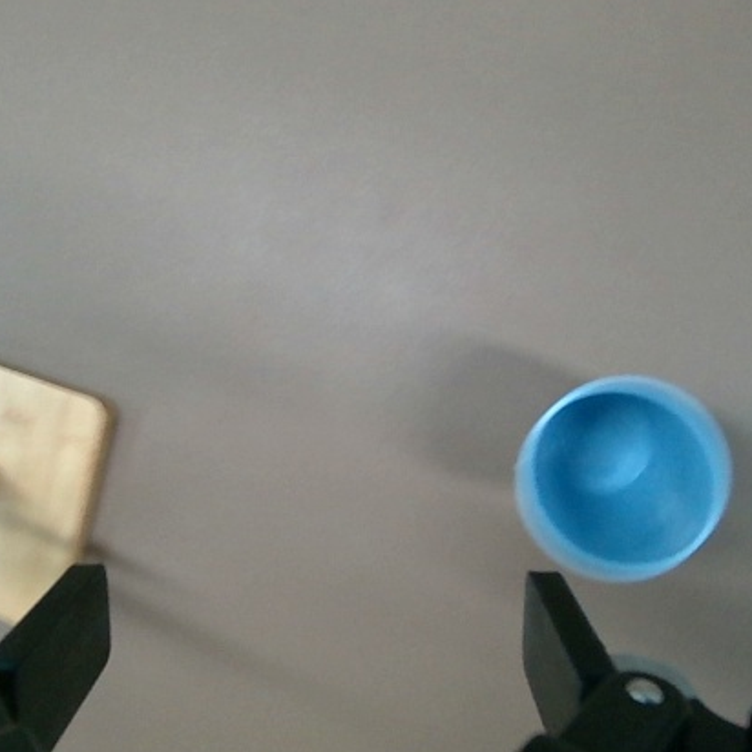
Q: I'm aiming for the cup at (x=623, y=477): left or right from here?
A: right
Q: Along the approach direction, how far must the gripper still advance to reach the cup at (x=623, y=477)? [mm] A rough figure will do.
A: about 214 mm
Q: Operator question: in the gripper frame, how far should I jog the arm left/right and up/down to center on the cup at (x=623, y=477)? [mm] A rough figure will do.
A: right 151 mm, down 30 mm
